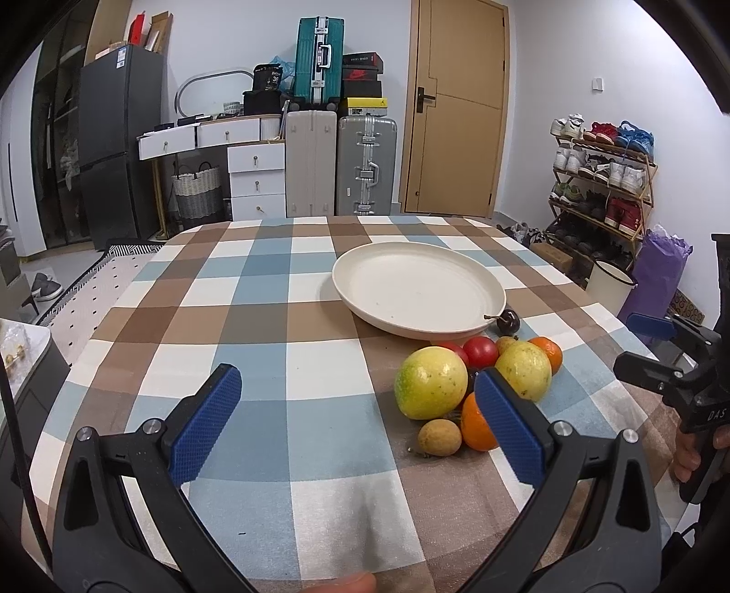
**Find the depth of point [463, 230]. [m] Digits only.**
0.591

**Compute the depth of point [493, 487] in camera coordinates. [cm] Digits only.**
13.4

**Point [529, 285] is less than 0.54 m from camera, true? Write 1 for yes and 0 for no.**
1

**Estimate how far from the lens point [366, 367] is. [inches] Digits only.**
9.3

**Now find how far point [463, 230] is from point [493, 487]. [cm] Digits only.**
54.6

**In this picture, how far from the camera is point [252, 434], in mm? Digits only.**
171

